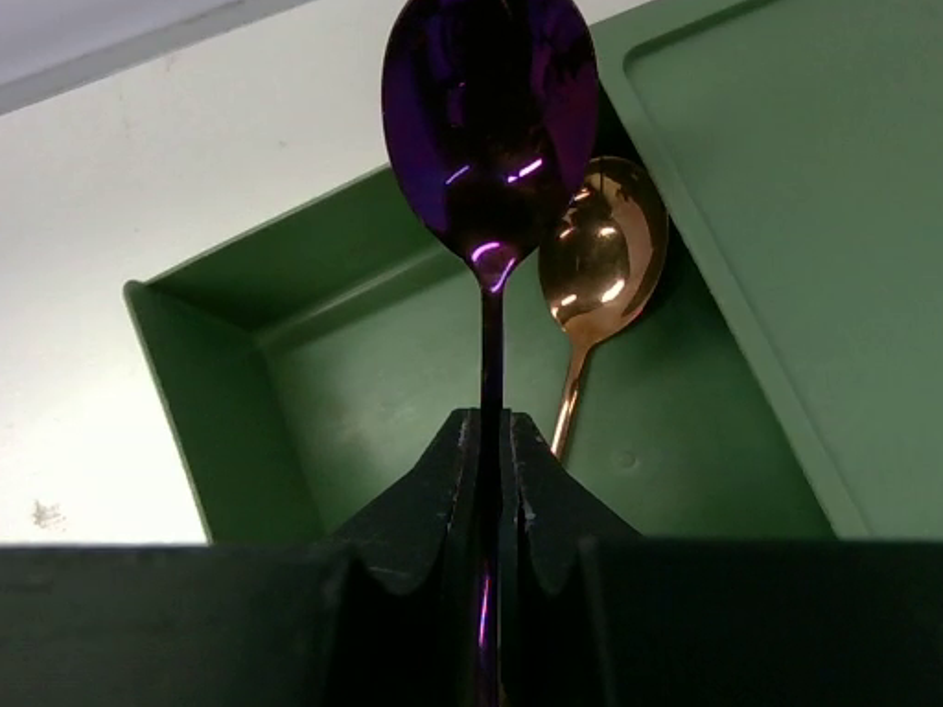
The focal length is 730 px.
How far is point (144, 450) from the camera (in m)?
0.387
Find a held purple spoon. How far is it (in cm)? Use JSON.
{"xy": [490, 109], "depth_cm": 12.6}
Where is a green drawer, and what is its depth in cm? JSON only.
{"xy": [350, 387], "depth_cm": 24.3}
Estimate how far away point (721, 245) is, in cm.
16.1
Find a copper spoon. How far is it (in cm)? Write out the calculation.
Location: (605, 266)
Endpoints: (540, 278), (627, 326)
Span in the image = √((627 - 540)² + (326 - 278)²) = 99 px
Real span ≈ 2.8 cm
Distance from the camera = focal length · real span / span in the image = 730 · 2.8 / 99 = 20.6 cm
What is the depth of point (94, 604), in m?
0.032
